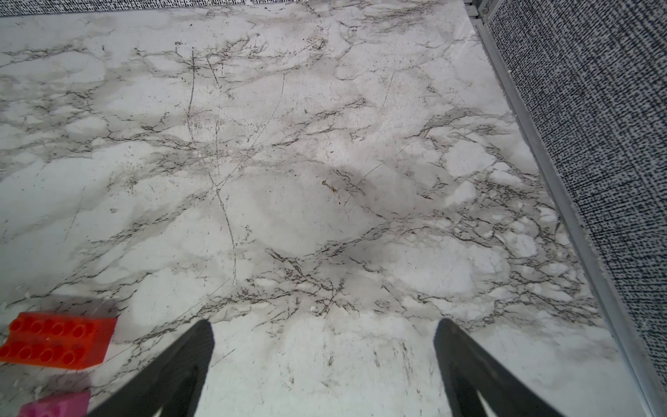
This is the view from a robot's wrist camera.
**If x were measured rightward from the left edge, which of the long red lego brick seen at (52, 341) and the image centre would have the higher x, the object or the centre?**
The centre

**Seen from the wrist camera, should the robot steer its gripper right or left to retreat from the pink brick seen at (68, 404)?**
Right

